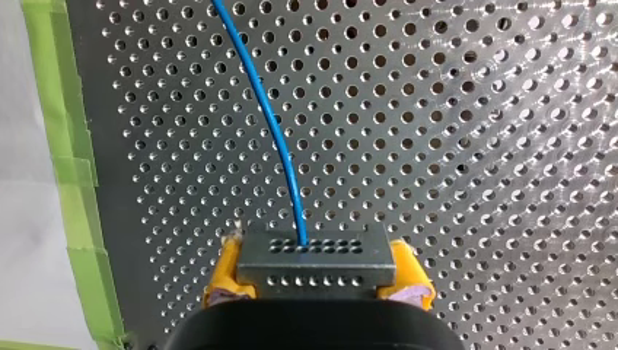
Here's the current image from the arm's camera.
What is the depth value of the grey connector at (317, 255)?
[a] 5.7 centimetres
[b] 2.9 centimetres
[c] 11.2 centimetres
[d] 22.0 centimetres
[c] 11.2 centimetres
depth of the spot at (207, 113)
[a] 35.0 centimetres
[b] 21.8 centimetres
[a] 35.0 centimetres
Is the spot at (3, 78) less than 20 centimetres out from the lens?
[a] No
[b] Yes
[a] No
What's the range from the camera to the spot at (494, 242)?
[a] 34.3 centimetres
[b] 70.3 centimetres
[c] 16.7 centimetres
[a] 34.3 centimetres
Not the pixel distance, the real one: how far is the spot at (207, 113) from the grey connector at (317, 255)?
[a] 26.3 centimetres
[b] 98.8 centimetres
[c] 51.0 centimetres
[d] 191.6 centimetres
[a] 26.3 centimetres
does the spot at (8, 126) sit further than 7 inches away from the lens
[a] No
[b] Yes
[b] Yes
